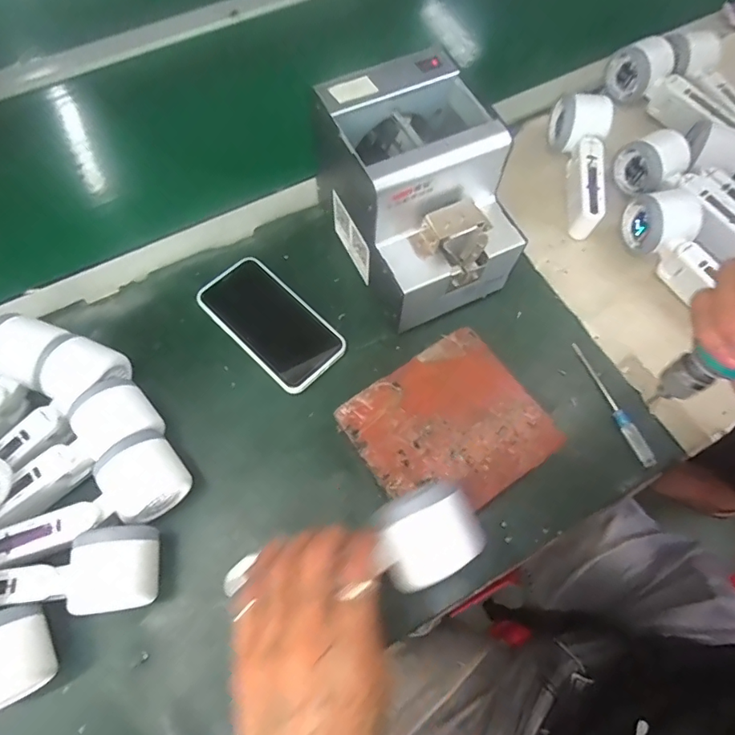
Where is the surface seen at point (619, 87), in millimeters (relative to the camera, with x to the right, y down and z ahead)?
(307, -341, 596)

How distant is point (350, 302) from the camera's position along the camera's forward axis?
19.17 inches

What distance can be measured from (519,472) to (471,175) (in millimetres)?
252

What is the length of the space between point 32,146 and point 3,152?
49 millimetres

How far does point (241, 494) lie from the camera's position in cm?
42.2

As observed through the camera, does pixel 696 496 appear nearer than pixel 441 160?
No

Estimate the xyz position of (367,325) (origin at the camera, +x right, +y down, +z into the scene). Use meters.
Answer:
(0.000, -0.041, 0.476)

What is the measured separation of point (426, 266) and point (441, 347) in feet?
0.234

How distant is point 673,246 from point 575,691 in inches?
17.22

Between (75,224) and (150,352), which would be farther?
(75,224)

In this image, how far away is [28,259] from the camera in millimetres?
991

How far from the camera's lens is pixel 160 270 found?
1.656 feet

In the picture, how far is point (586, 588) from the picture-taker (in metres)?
0.538

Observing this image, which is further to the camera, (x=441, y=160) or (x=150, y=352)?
(x=150, y=352)

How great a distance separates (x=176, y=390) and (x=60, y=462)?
108 mm

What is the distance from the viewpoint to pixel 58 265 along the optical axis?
100.6 centimetres

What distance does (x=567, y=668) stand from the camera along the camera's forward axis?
0.474m

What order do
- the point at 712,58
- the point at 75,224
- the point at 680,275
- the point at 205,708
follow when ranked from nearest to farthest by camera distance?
the point at 205,708 < the point at 680,275 < the point at 712,58 < the point at 75,224

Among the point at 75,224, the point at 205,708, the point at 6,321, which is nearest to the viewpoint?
the point at 205,708

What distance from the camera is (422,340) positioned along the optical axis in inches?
18.83

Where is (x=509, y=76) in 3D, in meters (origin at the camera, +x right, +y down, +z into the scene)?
(0.302, -0.620, 1.043)

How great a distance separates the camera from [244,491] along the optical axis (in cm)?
42.3
